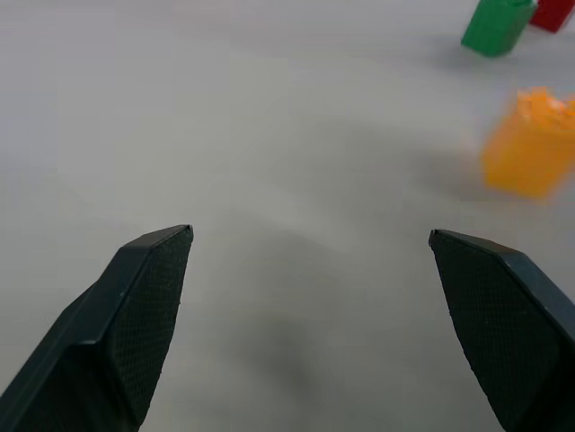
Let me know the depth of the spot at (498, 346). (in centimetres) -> around 7.0 centimetres
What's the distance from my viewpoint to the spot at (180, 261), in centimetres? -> around 8.9 centimetres
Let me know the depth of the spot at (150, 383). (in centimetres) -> around 7.0 centimetres
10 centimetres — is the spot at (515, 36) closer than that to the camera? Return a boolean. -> false
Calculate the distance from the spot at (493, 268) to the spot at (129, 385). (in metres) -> around 0.074 metres
